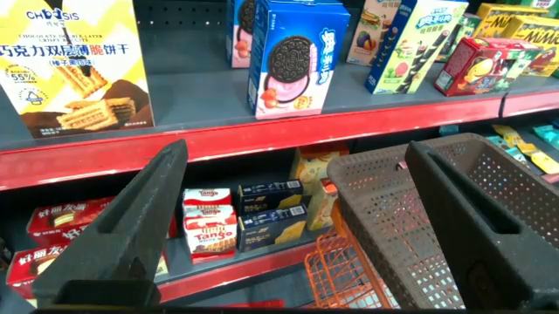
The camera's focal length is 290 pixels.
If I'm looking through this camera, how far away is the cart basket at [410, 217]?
about 21.3 inches
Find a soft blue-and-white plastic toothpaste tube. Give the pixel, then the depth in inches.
No soft blue-and-white plastic toothpaste tube in view, so I can't say.
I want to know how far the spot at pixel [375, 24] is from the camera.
about 19.8 inches
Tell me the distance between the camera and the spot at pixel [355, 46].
about 21.1 inches
